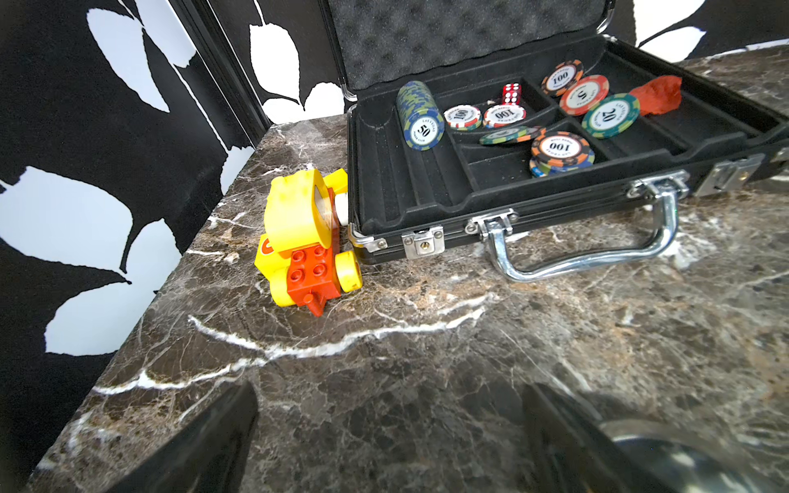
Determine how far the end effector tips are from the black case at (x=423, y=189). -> Right now, the black case at (x=423, y=189) is 17.4 cm from the gripper tips.
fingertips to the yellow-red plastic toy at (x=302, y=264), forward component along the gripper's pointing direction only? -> Along where the gripper points, the separation between its tips and the yellow-red plastic toy at (x=302, y=264) is 10.3 cm.
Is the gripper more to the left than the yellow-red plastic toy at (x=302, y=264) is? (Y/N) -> N.
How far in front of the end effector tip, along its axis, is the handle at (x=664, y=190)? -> The approach depth from the fingertips to the handle at (x=664, y=190) is about 10.0 cm.
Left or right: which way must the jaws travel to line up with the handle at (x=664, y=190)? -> With respect to the fingers, the handle at (x=664, y=190) is located on the right.
